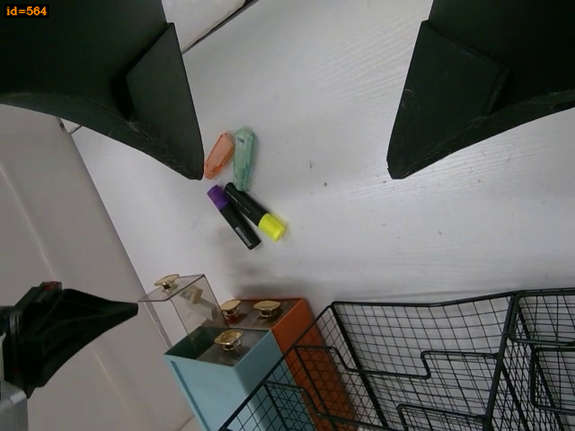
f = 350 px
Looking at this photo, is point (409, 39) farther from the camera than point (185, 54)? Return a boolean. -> False
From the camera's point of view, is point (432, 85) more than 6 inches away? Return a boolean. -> False
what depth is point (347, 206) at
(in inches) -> 15.6
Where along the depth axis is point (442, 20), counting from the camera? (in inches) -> 3.9
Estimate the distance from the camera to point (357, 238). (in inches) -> 16.0
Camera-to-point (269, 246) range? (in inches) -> 19.7
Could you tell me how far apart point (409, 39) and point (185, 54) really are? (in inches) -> 11.3
